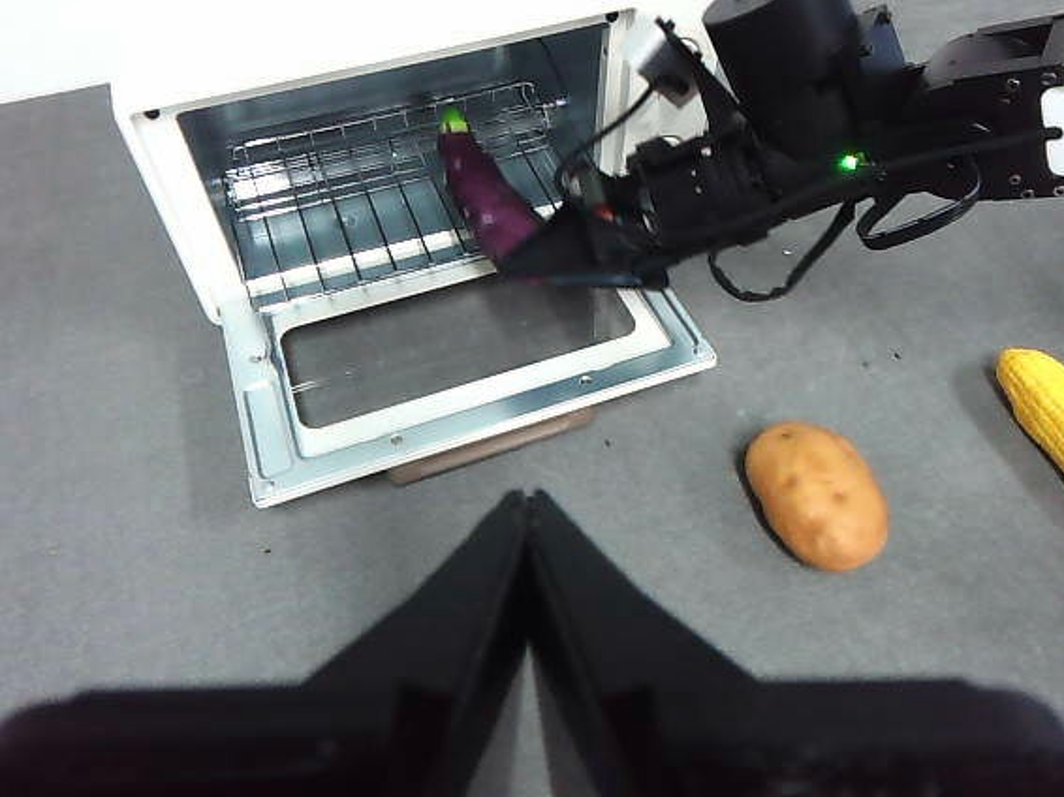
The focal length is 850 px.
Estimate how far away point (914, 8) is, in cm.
86.0
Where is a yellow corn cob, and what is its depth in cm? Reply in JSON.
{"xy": [1061, 410], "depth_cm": 52.1}
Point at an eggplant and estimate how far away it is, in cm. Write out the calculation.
Position in the image: (497, 213)
Edge pixels: (454, 200), (497, 168)
Span in the image = √((497 − 454)² + (200 − 168)²) = 54 px
Physical span ≈ 3.7 cm
Depth = focal length × physical span ÷ span in the image = 850 × 3.7 ÷ 54 = 58.2 cm
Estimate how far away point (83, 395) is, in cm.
58.2
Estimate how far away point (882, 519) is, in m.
0.47
